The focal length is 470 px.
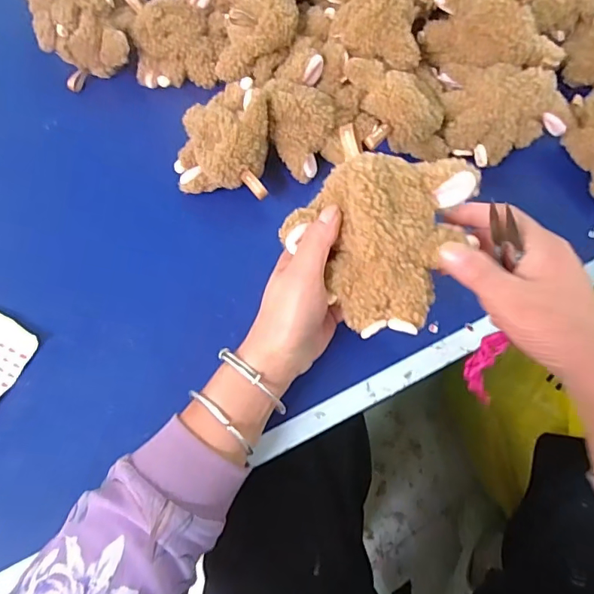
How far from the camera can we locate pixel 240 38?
45.1cm

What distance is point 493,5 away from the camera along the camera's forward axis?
1.326 feet

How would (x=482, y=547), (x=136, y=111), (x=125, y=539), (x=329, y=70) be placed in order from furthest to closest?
1. (x=482, y=547)
2. (x=136, y=111)
3. (x=329, y=70)
4. (x=125, y=539)

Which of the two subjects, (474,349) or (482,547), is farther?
(482,547)

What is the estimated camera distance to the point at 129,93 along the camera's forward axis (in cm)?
53.7

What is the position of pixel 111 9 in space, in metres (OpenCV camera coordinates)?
(-0.209, -0.325, 0.502)

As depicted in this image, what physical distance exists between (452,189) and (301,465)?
0.29 meters

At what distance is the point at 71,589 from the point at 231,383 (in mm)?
150

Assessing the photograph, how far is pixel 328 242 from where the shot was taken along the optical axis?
0.32 metres

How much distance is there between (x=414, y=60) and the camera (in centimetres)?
44.2

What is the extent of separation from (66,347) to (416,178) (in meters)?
0.33

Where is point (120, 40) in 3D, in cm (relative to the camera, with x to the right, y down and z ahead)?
(-19.3, -28.3, 49.3)

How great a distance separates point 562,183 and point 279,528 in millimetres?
424

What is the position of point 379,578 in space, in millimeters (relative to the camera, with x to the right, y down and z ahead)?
(136, 459, 804)

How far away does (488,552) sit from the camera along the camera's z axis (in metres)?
0.67

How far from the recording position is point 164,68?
0.52 m

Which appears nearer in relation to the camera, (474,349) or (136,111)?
(474,349)

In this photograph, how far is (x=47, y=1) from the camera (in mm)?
499

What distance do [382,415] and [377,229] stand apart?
65.0 cm

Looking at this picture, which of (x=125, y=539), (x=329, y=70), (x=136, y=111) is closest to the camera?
(x=125, y=539)

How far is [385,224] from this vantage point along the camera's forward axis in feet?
0.99

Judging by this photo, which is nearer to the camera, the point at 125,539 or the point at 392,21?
the point at 125,539

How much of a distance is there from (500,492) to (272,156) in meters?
0.60
